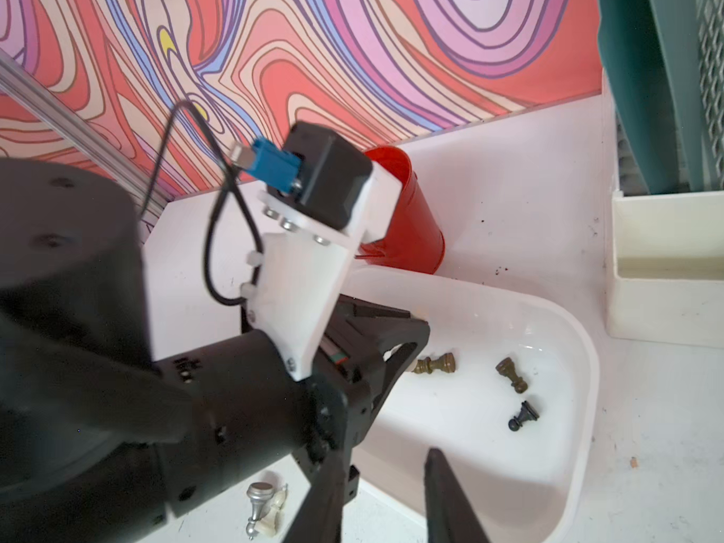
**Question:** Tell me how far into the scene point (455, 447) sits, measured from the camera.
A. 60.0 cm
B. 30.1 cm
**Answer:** B

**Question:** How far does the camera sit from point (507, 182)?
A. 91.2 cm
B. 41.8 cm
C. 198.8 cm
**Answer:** B

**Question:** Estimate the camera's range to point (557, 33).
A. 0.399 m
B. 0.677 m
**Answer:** A

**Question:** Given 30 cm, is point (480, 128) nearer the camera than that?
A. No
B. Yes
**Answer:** A

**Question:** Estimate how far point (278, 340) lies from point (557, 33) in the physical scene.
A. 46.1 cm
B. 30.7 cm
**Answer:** A

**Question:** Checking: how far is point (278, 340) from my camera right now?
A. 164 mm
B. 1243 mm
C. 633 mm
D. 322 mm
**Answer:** A

